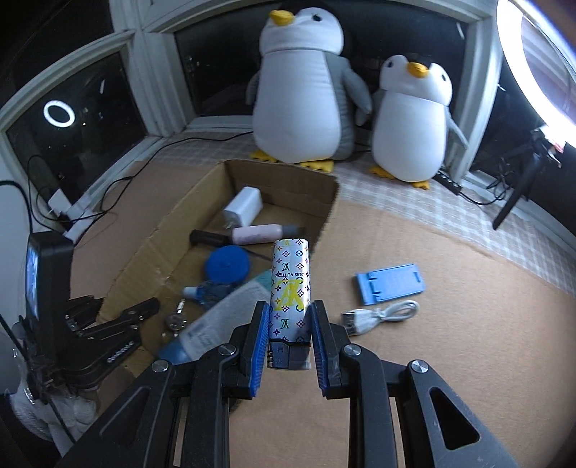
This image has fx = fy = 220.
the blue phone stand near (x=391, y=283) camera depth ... 0.220 m
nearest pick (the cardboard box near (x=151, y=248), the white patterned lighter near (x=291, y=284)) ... the white patterned lighter
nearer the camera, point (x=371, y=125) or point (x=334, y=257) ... point (x=334, y=257)
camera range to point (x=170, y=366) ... 0.064 m
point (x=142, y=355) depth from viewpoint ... 0.178 m
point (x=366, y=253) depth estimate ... 0.248 m
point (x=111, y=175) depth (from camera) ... 0.413 m
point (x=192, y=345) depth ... 0.163 m
